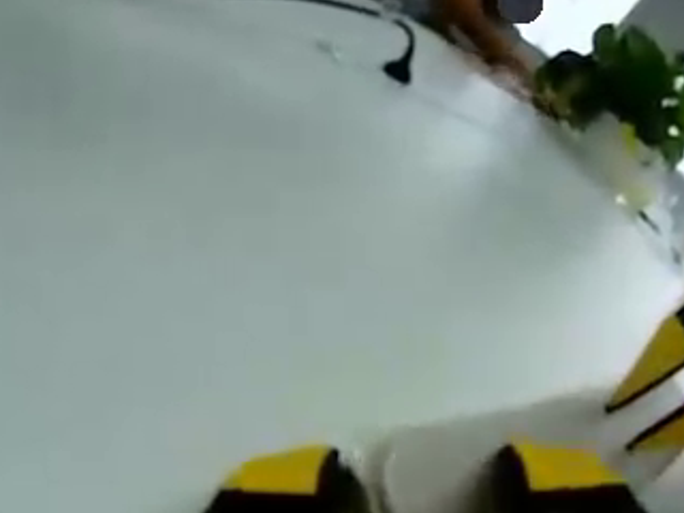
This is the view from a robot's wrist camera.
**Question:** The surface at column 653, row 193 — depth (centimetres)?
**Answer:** 80.6 cm.

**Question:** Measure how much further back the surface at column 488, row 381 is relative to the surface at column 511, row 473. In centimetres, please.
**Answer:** 9.9 cm.

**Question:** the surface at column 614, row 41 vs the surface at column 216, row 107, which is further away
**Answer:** The surface at column 614, row 41.

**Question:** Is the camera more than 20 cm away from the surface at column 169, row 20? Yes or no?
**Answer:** Yes.

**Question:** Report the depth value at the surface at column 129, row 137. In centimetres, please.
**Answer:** 18.2 cm.

